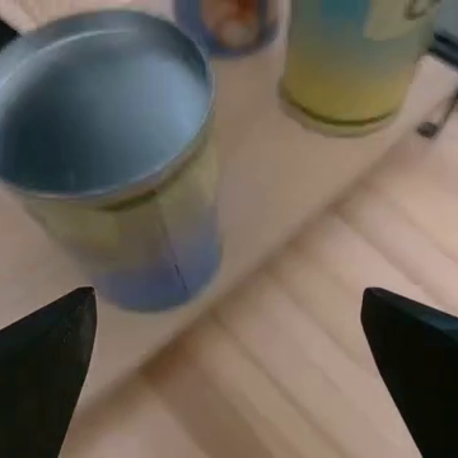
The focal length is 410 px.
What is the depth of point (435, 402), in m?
0.079
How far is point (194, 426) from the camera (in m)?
0.201
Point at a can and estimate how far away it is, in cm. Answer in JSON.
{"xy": [90, 107], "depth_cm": 11.5}
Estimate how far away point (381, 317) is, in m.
0.098
